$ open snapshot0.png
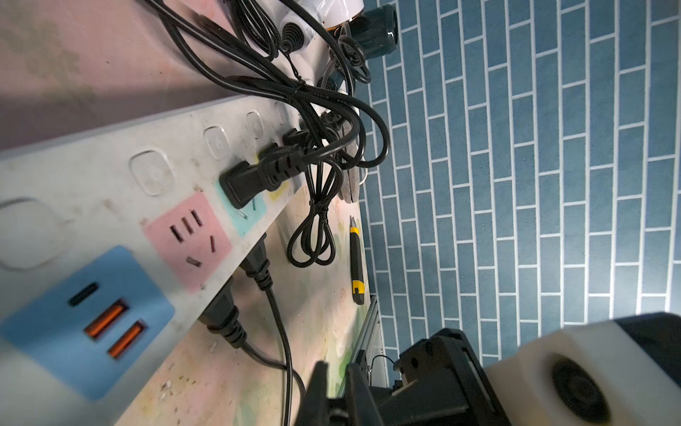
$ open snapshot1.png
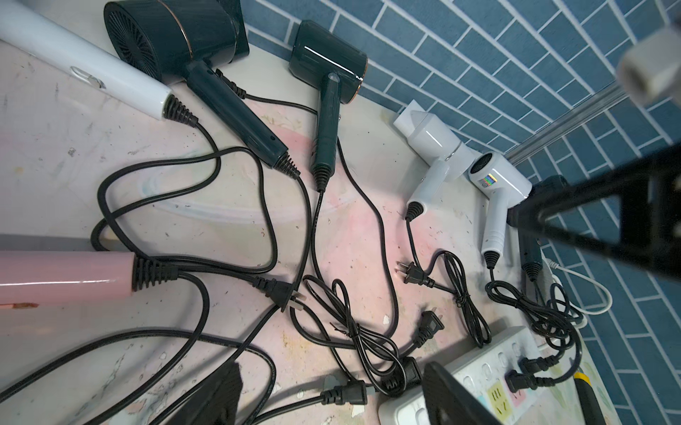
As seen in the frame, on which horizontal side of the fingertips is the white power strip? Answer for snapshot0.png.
Left
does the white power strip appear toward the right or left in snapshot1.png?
Right
